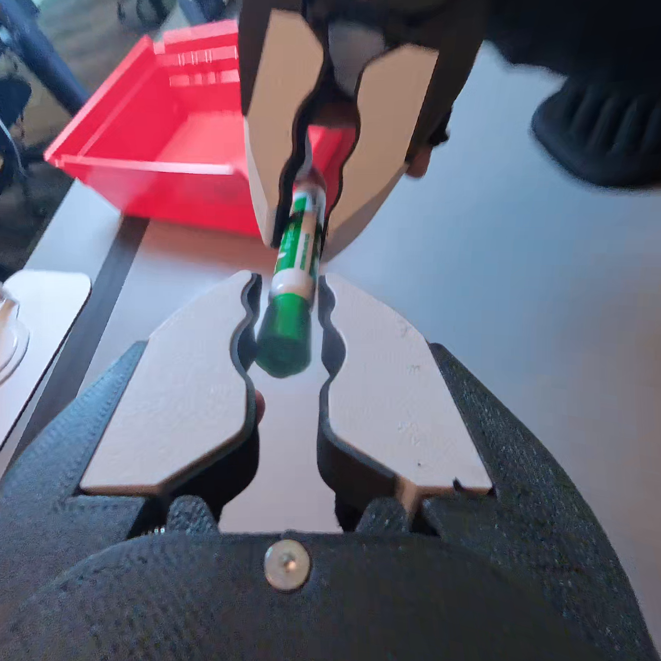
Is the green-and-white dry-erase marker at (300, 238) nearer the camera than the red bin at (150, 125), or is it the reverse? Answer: The green-and-white dry-erase marker
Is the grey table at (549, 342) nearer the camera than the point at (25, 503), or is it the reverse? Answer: The point at (25, 503)
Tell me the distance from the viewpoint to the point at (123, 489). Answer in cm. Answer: ~6.1 centimeters
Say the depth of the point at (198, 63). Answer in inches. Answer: ~17.4 inches
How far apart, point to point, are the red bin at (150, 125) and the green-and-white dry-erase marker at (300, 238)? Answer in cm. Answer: ~46.5 centimeters
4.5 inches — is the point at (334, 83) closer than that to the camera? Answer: No
